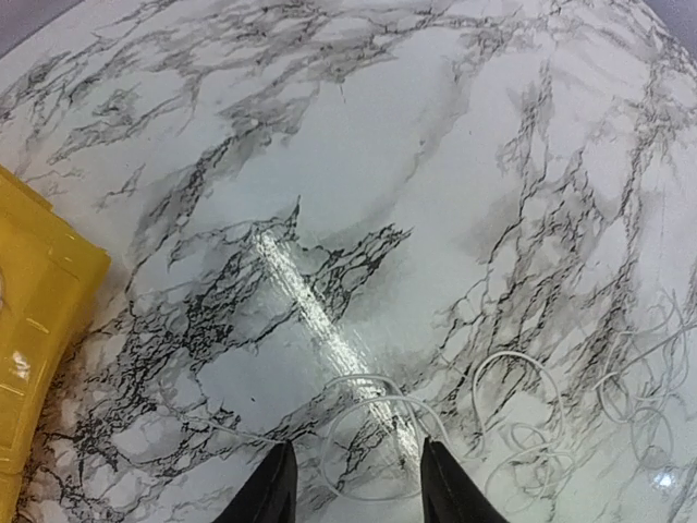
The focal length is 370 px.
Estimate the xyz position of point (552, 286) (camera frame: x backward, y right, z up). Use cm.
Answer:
(-19.0, 11.3, -1.0)

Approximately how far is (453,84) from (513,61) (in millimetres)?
67

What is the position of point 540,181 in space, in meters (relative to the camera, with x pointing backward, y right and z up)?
(-0.204, 0.115, 0.054)

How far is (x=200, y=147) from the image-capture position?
18.0cm

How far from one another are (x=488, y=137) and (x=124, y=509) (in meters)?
0.292

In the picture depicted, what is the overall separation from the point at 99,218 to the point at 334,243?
12.9 centimetres

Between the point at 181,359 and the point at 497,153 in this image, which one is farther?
the point at 497,153

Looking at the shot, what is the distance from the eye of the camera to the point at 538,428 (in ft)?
0.560

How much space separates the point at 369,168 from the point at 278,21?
0.427 ft

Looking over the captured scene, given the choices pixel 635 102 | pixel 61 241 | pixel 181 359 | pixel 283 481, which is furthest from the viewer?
pixel 635 102

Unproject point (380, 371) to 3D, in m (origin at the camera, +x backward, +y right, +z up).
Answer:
(-0.168, 0.012, -0.048)

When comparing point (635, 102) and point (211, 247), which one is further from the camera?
point (635, 102)

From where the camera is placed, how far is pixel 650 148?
0.770ft

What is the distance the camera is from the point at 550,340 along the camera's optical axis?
182 millimetres

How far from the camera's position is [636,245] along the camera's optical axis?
0.680ft

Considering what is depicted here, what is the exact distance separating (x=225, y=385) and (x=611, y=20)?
50.0cm

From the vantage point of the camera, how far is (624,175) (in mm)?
220

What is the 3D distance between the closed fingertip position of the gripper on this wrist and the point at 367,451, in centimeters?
7.3

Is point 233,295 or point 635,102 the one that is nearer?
point 233,295

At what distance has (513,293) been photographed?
7.29 inches

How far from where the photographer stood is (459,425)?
0.166m

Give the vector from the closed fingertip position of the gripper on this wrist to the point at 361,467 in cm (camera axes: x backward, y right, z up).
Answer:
(-6.3, 0.2, -4.0)

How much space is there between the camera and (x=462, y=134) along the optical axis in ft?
0.666

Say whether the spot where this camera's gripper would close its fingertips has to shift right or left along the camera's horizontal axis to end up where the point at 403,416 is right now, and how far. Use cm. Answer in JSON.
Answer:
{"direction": "right", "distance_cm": 2.2}

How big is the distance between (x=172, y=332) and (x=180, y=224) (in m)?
0.053

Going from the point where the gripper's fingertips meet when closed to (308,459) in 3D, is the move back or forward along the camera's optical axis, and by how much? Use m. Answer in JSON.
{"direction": "forward", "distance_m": 0.061}

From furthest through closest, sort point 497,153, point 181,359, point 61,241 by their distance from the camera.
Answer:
1. point 497,153
2. point 181,359
3. point 61,241
